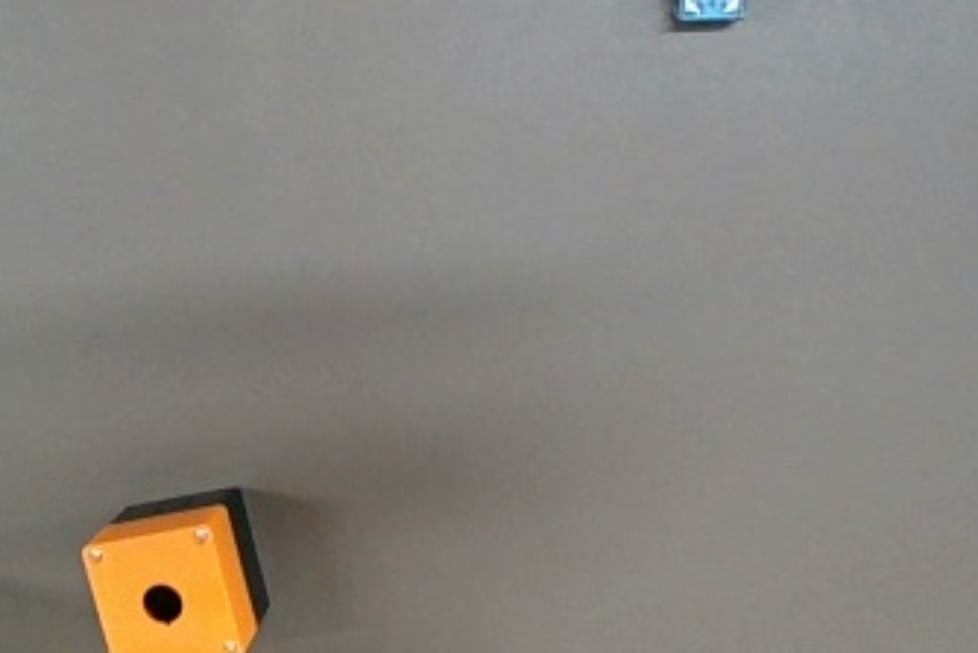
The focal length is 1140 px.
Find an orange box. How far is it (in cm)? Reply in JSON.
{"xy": [177, 581], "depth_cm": 59.9}
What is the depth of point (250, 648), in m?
0.672
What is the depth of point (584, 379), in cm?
63.8
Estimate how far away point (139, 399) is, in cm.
64.9
